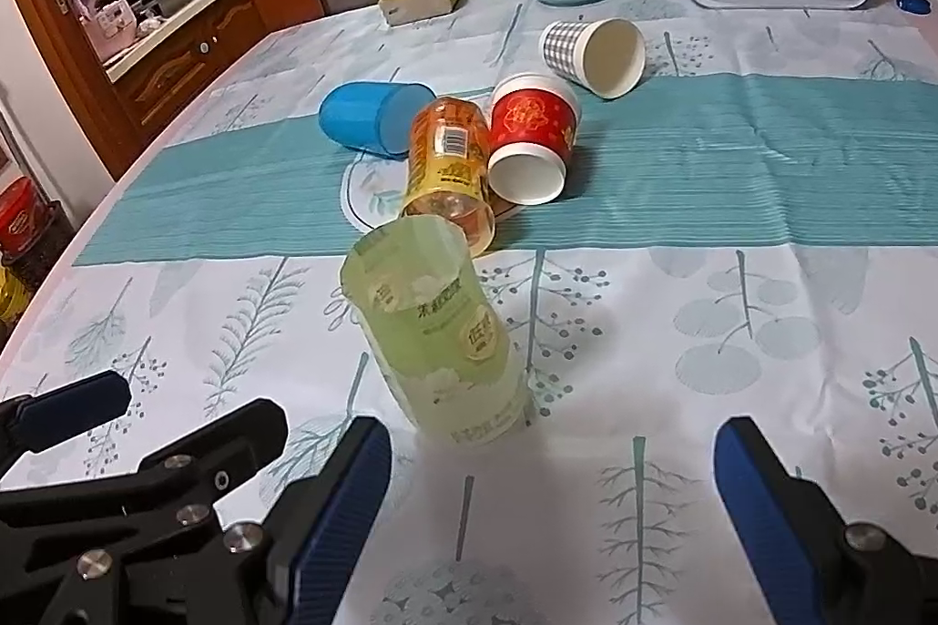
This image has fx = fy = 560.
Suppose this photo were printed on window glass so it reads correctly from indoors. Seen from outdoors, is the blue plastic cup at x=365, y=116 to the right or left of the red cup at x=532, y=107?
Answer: right
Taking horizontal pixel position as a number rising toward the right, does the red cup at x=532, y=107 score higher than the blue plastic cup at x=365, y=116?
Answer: yes
